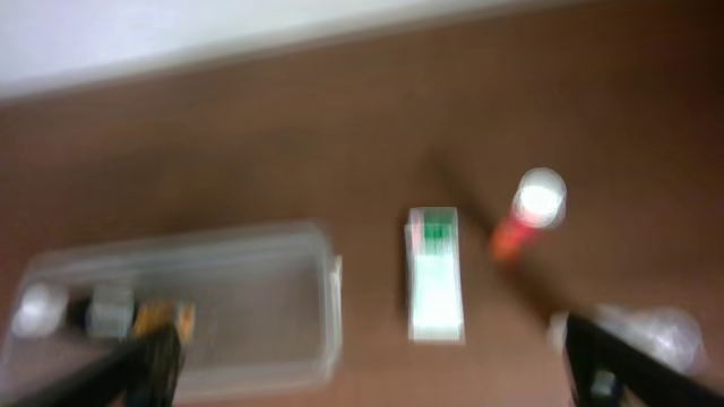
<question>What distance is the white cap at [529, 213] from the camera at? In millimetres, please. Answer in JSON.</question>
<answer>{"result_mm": 286}</answer>
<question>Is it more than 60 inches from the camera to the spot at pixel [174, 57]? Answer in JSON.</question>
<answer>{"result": false}</answer>
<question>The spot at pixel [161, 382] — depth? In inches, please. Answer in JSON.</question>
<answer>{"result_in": 3.3}</answer>
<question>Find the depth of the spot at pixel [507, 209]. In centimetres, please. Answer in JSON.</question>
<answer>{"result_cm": 42.7}</answer>
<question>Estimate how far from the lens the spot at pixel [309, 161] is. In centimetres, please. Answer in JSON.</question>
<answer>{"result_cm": 49.0}</answer>
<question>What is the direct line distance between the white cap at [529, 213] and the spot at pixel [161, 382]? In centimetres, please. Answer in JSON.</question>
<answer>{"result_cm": 27.2}</answer>
